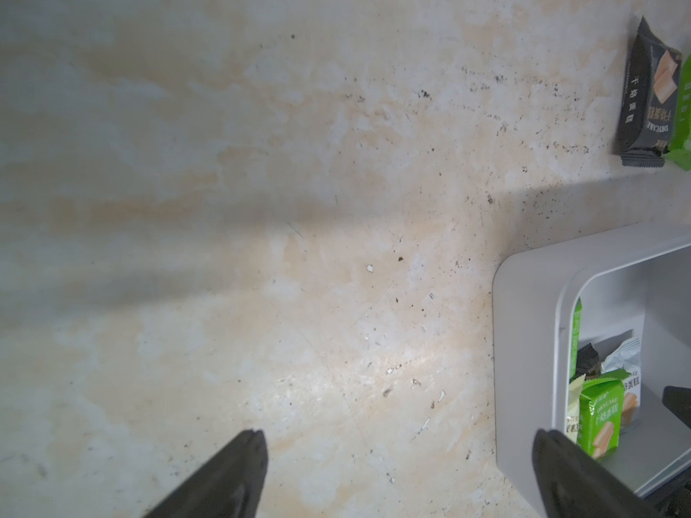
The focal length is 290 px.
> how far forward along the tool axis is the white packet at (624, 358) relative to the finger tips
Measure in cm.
Approx. 13.8 cm.
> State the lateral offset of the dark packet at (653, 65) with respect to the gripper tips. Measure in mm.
Something like 190 mm to the right.
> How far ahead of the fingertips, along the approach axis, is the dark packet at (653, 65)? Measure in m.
0.180 m ahead.
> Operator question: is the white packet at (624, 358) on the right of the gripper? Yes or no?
Yes
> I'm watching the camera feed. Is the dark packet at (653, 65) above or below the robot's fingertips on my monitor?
The dark packet at (653, 65) appears above the robot's fingertips in the camera image.
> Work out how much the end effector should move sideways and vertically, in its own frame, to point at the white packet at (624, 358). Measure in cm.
Go 21.9 cm to the right and 10.3 cm down.
